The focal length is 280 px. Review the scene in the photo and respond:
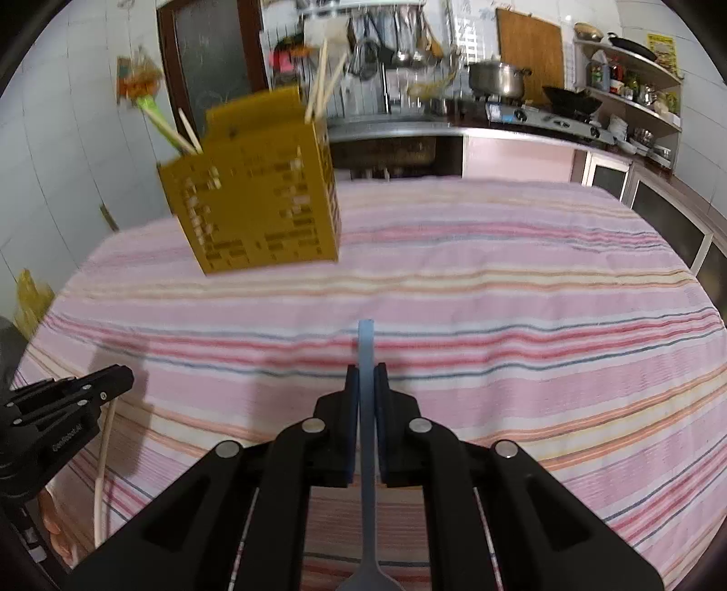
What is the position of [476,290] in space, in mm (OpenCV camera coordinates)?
(86, -6, 204)

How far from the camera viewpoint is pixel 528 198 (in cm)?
30.8

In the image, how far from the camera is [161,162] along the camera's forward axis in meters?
1.288

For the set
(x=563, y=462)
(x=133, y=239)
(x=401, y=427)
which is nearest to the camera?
(x=401, y=427)

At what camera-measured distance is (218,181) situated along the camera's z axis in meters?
0.203

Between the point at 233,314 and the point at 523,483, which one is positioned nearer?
the point at 523,483

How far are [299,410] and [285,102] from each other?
0.273 meters

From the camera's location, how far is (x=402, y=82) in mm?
1050

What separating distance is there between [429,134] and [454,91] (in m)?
0.622

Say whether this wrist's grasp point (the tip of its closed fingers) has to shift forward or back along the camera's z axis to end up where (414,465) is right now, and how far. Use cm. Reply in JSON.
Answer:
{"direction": "back", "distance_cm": 6.7}

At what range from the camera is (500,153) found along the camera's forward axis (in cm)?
84.9

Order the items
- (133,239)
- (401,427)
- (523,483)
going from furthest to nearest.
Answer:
(133,239)
(401,427)
(523,483)

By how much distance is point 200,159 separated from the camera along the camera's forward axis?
186 millimetres

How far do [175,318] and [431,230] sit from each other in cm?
26.9

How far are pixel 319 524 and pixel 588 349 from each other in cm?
19.9

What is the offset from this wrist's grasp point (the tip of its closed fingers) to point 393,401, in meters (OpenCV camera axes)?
(0.008, -0.003, -0.042)

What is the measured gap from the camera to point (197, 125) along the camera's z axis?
1192 millimetres

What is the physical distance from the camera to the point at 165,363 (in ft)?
0.607

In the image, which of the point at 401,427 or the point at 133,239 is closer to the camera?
the point at 401,427

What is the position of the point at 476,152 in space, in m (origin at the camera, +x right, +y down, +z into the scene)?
(0.398, -0.522, 0.843)

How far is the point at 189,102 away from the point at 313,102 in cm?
160.2

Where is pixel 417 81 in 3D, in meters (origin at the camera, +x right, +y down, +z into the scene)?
(0.257, -1.063, 1.047)

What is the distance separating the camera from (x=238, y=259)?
0.259 meters

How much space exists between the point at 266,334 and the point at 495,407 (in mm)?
162

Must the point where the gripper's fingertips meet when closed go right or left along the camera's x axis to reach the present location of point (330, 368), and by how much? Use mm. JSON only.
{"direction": "left", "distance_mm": 22}

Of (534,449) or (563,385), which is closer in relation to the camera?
(534,449)

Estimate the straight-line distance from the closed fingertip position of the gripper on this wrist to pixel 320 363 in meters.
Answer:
0.054
